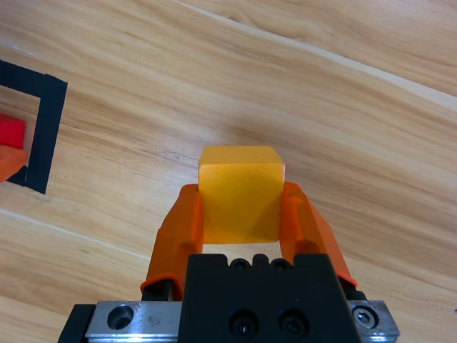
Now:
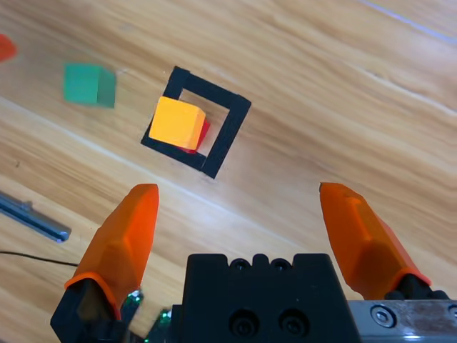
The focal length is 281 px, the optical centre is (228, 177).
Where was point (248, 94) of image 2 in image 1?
[60, 72]
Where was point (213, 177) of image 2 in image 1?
[43, 192]
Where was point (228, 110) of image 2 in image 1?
[38, 98]
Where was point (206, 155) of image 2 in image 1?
[26, 164]
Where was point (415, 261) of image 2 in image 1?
hidden
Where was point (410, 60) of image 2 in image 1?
out of view
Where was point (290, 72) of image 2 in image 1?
[109, 31]
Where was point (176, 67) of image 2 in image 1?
out of view
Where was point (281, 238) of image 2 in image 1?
[147, 257]
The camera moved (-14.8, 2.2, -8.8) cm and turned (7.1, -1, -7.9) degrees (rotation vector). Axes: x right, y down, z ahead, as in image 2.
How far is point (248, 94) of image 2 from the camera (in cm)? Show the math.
Match in image 1: (60, 72)
Lens distortion: small
With the camera's turn undone = (60, 72) rotated by (-7.1, 1, 7.9) degrees = (86, 91)
Shift in x = 86 − 248 = -162 px
Pixels from centre = 86 − 228 = -142 px
Depth = (focal length × move right − pixels from centre × move ahead) / shift = (281 × (-14.8) − (-142) × (-8.8)) / (-162) = (-4158.8 − 1249.6) / (-162) = -5408.4 / (-162) = 33.4 cm
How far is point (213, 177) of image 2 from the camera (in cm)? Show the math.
Match in image 1: (43, 192)
Lens distortion: small
With the camera's turn undone = (43, 192) rotated by (-7.1, 1, 7.9) degrees = (46, 201)
Shift in x = 46 − 213 = -167 px
Pixels from centre = 46 − 228 = -182 px
Depth = (focal length × move right − pixels from centre × move ahead) / shift = (281 × (-14.8) − (-182) × (-8.8)) / (-167) = (-4158.8 − 1601.6) / (-167) = -5760.4 / (-167) = 34.5 cm
